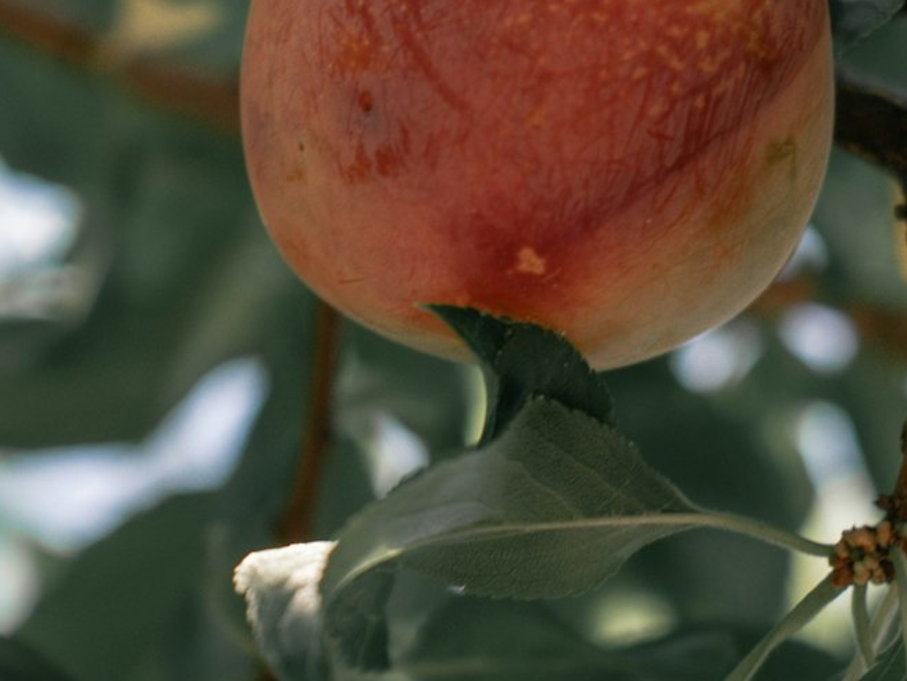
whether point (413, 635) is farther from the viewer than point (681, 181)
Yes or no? Yes
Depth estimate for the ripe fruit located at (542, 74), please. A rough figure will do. About 22 cm
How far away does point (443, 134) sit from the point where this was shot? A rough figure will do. About 22 cm
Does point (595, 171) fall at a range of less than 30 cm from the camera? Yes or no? Yes
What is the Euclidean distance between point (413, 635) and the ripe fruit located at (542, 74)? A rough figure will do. About 11 cm
